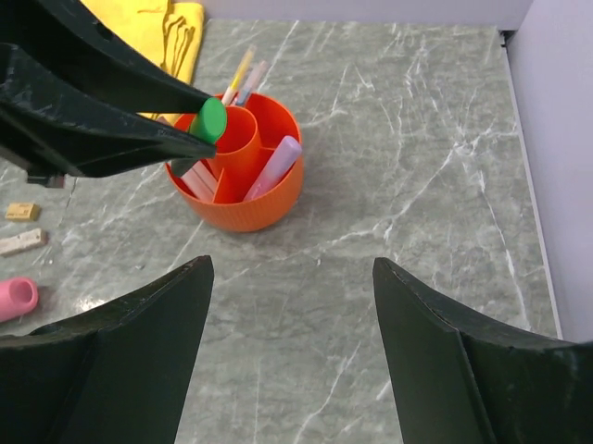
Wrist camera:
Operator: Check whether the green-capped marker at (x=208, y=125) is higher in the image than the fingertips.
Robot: Yep.
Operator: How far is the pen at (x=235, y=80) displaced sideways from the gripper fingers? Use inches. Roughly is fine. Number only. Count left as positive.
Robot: 3
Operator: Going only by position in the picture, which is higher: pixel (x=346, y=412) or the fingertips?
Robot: The fingertips.
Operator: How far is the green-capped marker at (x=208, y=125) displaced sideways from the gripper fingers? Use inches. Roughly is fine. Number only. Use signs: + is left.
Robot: 2
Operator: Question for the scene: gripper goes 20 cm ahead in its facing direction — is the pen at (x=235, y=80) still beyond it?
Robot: Yep.
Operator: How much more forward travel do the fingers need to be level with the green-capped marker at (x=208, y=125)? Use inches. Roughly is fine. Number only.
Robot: 4
